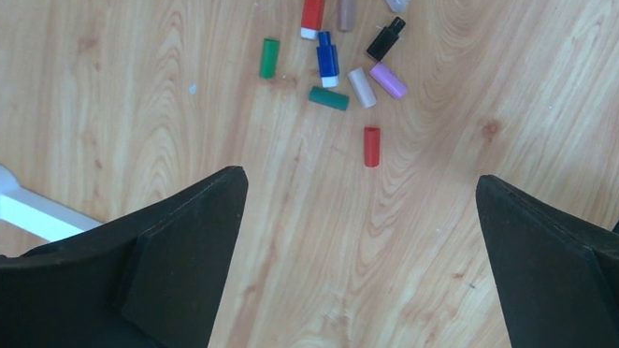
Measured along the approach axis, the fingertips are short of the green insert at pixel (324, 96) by 0.138 m.
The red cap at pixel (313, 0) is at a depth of 0.293 m.
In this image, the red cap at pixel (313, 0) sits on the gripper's left.
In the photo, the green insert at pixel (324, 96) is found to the left of the gripper.
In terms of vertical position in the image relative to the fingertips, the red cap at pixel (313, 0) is further up.
